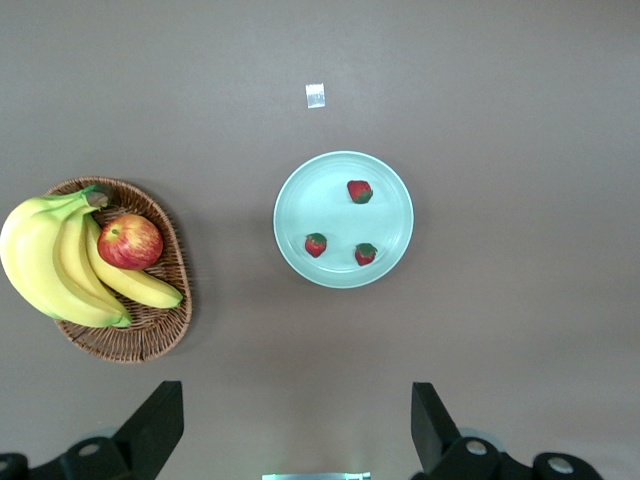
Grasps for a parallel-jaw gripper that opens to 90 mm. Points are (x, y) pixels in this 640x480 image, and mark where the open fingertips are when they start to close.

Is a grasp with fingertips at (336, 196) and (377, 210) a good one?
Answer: No

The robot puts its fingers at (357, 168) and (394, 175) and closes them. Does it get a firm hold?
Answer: No

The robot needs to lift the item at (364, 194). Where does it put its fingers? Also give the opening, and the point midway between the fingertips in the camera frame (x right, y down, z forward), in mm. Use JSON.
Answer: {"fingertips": [[346, 203], [372, 177]], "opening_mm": 51, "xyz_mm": [52, -77, 553]}

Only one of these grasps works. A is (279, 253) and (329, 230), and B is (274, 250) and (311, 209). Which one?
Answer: A

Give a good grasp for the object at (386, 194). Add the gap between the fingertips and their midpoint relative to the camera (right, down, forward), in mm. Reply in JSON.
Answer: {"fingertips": [[306, 280], [329, 231]], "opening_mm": 85, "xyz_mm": [-8, 18, 578]}

